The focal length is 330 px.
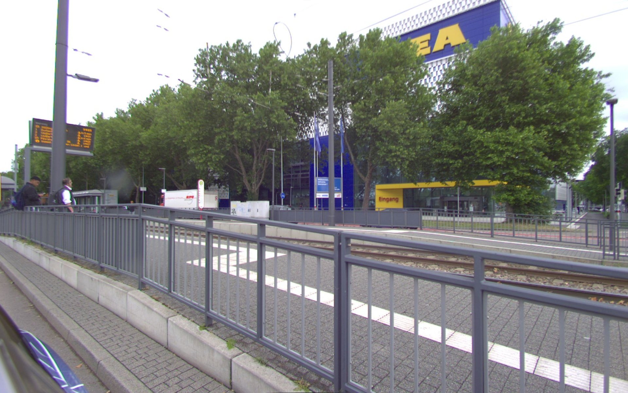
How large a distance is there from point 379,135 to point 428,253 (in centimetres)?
2433

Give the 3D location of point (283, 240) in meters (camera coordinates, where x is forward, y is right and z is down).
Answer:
(14.51, -1.16, 1.96)

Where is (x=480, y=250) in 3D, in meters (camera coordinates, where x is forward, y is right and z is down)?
(9.95, 5.22, 1.62)

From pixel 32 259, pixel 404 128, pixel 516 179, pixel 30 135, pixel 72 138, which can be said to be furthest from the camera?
pixel 404 128

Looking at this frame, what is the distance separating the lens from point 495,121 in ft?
97.4

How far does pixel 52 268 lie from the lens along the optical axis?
19.3 feet

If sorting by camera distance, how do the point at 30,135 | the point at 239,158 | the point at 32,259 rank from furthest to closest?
the point at 239,158 → the point at 30,135 → the point at 32,259

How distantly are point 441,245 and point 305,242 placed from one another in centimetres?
534

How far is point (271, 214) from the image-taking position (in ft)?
69.3

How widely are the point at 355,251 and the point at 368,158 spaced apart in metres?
30.9

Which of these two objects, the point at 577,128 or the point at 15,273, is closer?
the point at 15,273

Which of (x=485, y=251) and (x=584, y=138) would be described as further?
(x=584, y=138)

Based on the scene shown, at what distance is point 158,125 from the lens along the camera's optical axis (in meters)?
46.7

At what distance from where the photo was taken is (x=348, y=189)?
61.6 meters

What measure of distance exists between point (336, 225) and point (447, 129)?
1745 centimetres

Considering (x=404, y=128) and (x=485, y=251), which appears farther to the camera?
(x=404, y=128)

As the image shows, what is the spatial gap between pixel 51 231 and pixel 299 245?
8470 millimetres

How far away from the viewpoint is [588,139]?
2395 centimetres

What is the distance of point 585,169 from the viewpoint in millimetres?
23623

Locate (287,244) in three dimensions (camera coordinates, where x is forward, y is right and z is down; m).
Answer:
(13.69, -0.88, 1.99)

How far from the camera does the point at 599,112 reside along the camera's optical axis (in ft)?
79.6

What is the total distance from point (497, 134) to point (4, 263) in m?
30.4

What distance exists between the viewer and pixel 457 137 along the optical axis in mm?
29429
